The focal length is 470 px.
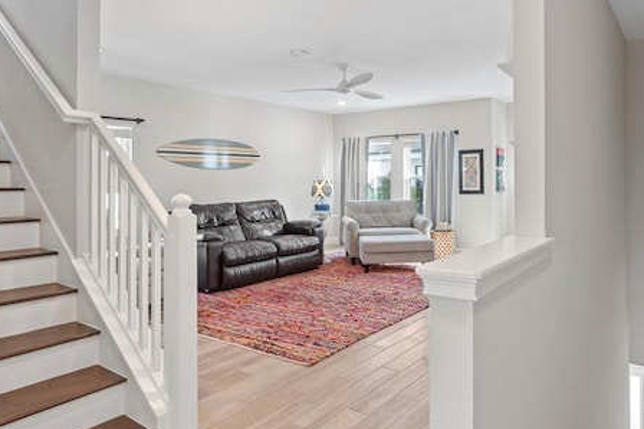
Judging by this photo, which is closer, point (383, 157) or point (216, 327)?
point (216, 327)

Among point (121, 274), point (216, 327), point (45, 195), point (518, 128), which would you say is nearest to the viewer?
point (518, 128)

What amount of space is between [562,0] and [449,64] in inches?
127

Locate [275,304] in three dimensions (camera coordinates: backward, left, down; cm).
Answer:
(-461, 43, 85)

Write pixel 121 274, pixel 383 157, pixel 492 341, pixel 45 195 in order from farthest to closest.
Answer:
pixel 383 157, pixel 45 195, pixel 121 274, pixel 492 341

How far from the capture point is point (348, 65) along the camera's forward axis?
5.06m

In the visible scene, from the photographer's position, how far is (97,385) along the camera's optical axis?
6.96 feet

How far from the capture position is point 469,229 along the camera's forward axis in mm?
7321

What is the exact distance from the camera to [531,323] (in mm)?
1522

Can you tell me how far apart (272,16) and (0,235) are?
2.36 m

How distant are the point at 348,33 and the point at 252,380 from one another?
2.88 meters

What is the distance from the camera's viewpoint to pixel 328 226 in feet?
29.0

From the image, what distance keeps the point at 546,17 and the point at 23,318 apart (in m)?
2.58

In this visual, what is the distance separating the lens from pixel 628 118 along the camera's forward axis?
376 cm

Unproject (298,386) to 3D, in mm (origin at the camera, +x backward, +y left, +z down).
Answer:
(-2855, 129, 1002)

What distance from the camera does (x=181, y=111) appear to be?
6473 millimetres

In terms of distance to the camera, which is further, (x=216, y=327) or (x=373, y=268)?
(x=373, y=268)

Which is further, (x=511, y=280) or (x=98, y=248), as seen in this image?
(x=98, y=248)

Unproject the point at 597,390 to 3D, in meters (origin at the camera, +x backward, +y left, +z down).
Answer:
(-2.52, -1.51, 0.96)

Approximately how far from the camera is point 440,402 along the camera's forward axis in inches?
46.1

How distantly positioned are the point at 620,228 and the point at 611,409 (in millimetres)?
1304

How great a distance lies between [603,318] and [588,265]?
0.58 m

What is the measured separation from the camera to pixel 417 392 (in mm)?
2748
